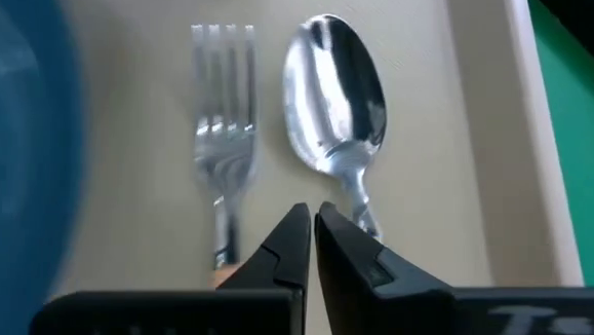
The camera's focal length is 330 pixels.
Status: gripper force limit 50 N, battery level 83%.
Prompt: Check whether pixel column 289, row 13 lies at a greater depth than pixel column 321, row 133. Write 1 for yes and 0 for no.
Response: 1

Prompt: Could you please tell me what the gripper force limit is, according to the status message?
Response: The gripper force limit is 50 N.

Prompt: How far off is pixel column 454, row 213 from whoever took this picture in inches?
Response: 5.9 inches

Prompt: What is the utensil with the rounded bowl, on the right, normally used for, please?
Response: Scooping and eating food

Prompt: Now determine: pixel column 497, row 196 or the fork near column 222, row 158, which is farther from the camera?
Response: pixel column 497, row 196

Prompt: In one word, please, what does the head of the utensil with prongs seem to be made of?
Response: Metal

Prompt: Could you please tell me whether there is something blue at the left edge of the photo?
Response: Yes, there is something blue at the left edge.

